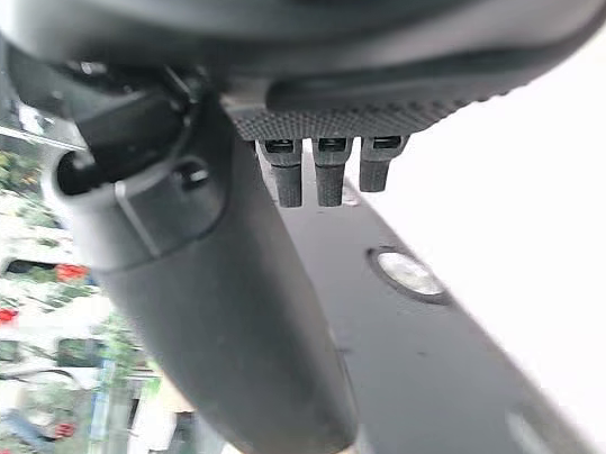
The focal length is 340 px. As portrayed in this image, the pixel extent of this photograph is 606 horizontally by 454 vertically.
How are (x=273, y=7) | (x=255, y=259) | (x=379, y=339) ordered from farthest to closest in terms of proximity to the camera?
1. (x=379, y=339)
2. (x=255, y=259)
3. (x=273, y=7)

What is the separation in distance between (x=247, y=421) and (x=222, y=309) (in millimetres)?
30

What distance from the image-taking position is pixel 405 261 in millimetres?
840

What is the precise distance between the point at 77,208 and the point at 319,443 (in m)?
0.077

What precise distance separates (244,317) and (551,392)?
73.8cm

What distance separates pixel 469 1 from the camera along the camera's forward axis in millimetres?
48

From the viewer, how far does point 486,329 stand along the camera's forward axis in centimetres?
70.8

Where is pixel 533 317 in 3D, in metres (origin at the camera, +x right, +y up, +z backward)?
(0.426, -0.168, -0.649)

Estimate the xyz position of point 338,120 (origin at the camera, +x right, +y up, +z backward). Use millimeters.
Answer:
(8, 25, -80)

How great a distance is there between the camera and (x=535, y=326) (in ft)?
2.106

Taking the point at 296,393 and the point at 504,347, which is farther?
the point at 504,347

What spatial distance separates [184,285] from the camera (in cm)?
6.0

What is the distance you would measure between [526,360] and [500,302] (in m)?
0.113

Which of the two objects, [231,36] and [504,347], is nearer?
[231,36]

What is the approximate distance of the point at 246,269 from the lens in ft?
0.215

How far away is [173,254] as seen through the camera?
0.057m

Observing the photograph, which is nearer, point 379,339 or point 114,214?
point 114,214

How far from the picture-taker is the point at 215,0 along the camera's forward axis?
4.6 centimetres

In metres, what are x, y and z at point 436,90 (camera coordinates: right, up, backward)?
(0.024, 0.025, -0.064)

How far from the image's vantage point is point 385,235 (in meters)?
0.938

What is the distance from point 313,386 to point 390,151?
8.3 centimetres

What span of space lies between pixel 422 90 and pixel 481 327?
751 millimetres

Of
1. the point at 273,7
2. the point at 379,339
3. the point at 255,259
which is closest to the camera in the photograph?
the point at 273,7
